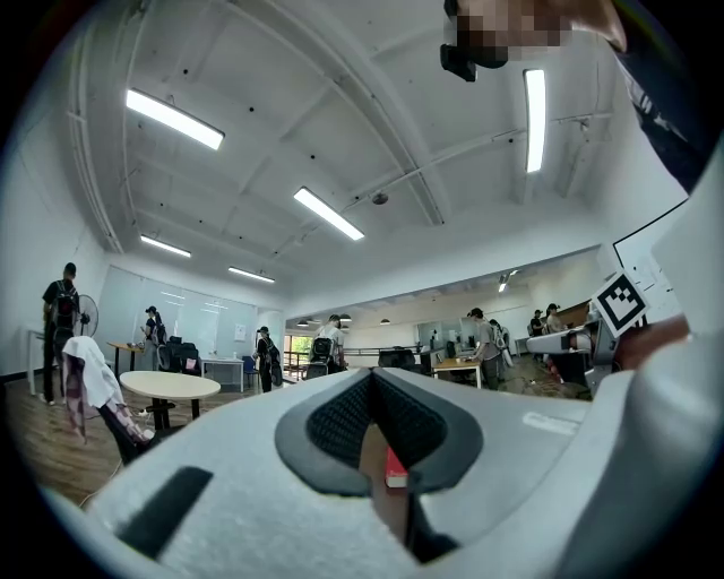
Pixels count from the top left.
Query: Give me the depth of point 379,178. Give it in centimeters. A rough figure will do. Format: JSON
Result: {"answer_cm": 243}
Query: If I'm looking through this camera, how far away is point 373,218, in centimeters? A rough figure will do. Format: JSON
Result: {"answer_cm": 337}
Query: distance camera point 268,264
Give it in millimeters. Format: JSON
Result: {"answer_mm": 5036}
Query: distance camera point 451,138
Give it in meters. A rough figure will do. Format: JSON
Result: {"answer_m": 1.61}
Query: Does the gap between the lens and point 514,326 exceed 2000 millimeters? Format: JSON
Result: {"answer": true}
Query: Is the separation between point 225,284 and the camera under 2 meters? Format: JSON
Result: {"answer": false}
